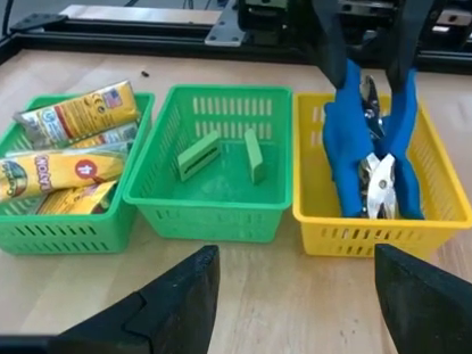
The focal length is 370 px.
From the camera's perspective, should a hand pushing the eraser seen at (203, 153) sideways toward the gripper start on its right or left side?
Left.
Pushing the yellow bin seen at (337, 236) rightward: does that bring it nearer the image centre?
No.
